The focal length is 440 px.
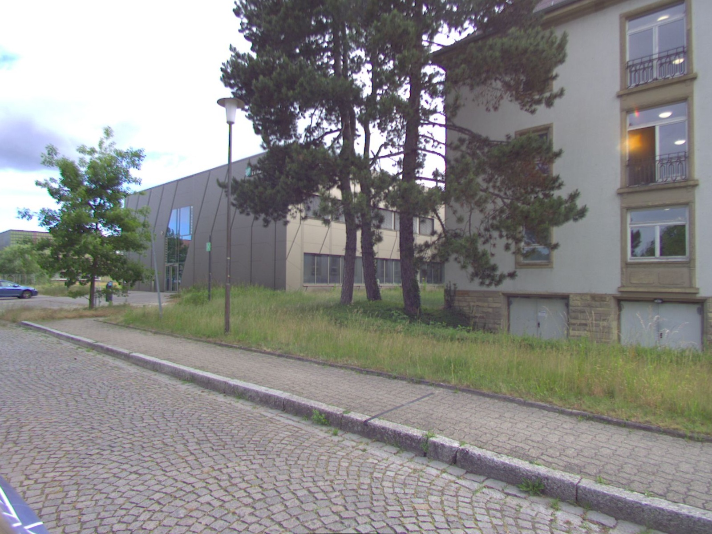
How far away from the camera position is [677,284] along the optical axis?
15.1 metres

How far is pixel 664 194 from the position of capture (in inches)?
606

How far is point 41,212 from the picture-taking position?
56.3 feet

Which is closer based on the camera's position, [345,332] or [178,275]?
[345,332]

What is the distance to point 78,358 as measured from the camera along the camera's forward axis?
896cm

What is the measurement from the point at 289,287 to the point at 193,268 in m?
12.3

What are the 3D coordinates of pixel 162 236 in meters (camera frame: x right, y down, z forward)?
(-18.03, -2.81, 41.13)

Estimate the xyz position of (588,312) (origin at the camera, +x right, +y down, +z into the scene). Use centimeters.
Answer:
(876, 167, 1683)

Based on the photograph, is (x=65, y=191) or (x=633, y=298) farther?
(x=65, y=191)

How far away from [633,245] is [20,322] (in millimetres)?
22073

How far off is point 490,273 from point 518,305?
619 cm

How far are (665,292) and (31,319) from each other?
856 inches

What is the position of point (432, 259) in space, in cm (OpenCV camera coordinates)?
(222, -20, 1285)

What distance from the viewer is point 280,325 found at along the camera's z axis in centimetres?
1059

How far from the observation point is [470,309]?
65.9ft

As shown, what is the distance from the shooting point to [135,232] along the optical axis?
1818 cm

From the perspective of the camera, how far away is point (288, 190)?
519 inches

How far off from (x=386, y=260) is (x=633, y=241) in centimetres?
2212

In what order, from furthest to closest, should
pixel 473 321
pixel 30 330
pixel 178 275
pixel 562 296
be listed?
1. pixel 178 275
2. pixel 473 321
3. pixel 562 296
4. pixel 30 330

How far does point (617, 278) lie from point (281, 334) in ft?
42.7

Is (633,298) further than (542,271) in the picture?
No

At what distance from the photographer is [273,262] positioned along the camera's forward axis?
29699mm

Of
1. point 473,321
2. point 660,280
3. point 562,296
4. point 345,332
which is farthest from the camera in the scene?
point 473,321
